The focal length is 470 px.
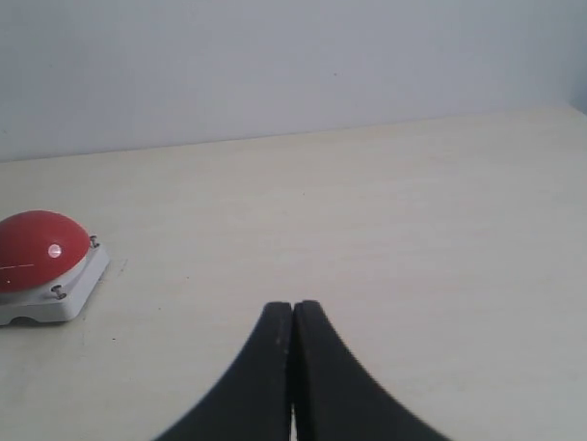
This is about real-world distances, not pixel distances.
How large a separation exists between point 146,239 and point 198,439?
0.440 meters

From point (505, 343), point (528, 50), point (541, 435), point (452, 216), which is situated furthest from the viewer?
point (528, 50)

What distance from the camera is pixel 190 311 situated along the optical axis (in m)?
0.390

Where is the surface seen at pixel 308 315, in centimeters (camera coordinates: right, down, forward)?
(0.3, 2.1, 10.8)

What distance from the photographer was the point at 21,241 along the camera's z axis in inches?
14.79

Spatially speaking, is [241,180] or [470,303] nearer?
[470,303]

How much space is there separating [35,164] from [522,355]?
629mm

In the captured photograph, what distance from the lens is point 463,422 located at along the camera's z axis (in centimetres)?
29.4

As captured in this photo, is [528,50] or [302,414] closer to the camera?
[302,414]

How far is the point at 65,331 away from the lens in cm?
38.3

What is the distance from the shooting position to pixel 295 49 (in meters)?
0.610

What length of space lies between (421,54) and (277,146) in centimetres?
22.5

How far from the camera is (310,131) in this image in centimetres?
67.7

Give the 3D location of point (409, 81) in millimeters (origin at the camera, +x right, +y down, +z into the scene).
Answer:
(157, -189, 645)

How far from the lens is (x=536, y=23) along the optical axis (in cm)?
61.2

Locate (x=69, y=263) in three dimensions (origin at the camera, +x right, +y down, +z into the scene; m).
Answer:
(-0.181, 0.035, 0.386)

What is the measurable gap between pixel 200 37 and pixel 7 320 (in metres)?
0.391

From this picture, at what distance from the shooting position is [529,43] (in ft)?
2.057

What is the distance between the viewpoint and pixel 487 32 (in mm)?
614

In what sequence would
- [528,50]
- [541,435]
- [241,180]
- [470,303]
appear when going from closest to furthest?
[541,435] → [470,303] → [241,180] → [528,50]

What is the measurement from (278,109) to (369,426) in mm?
617

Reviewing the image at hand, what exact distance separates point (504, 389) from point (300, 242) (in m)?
0.213

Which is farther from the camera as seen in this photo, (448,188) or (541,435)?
(448,188)
